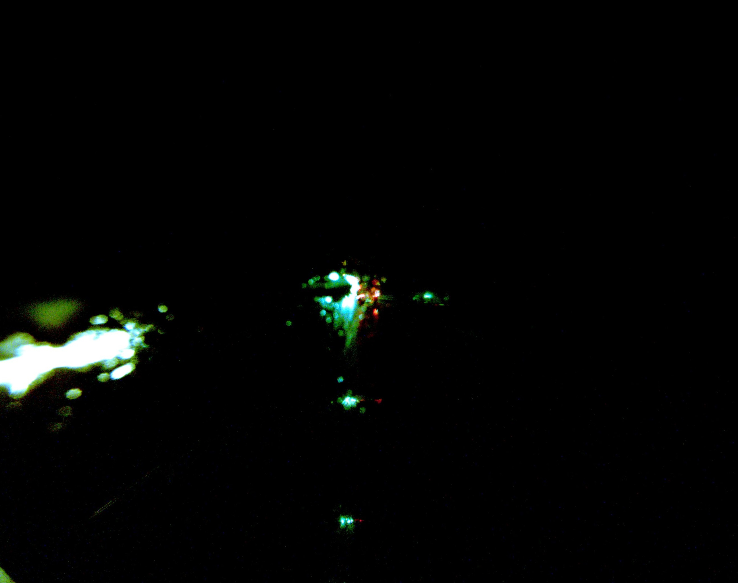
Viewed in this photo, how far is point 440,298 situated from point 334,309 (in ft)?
99.1

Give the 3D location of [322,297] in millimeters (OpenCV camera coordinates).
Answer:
(-9899, 1532, 52541)

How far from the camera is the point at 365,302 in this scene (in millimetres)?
24448

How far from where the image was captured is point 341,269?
53.1m

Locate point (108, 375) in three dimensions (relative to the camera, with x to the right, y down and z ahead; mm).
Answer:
(-2861, 911, 2976)

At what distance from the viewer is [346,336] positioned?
31.7ft

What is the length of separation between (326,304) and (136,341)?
49.8 meters

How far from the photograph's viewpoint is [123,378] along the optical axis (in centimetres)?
302

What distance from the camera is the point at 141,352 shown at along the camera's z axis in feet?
10.6

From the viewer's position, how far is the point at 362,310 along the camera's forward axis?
24448mm

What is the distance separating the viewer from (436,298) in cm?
2582

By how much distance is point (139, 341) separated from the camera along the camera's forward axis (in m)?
3.38

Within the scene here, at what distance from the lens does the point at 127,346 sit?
10.9 ft

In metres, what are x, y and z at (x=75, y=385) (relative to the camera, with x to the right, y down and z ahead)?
(-3.21, 1.02, 2.97)
